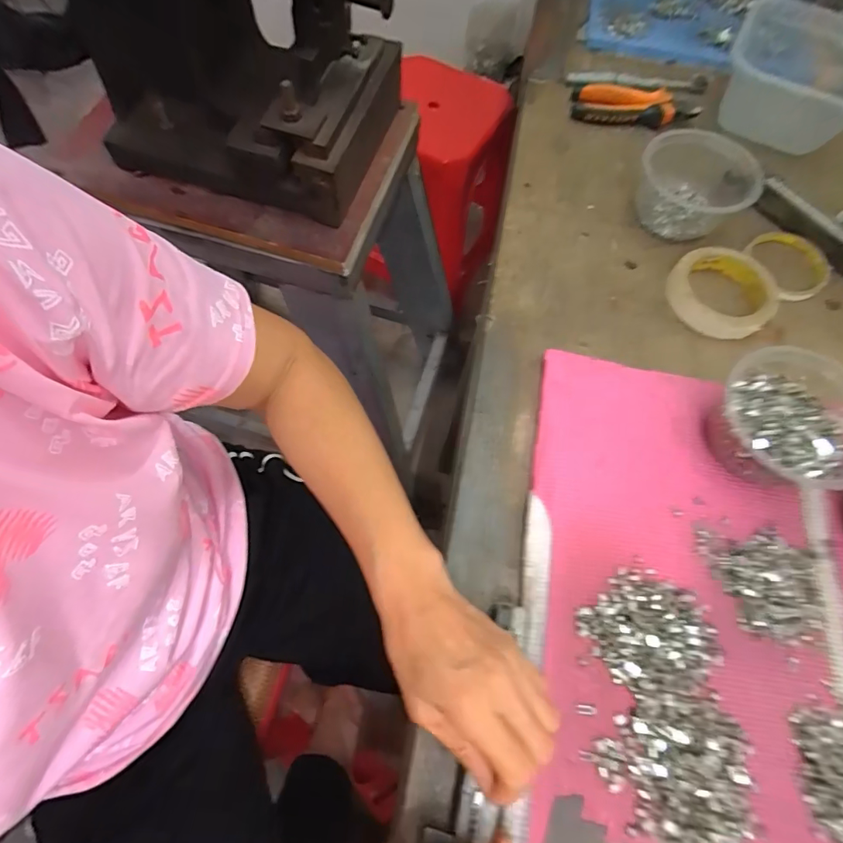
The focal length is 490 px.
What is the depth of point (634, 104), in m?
0.589
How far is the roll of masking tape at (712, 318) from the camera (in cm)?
48.7
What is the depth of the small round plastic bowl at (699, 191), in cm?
52.2
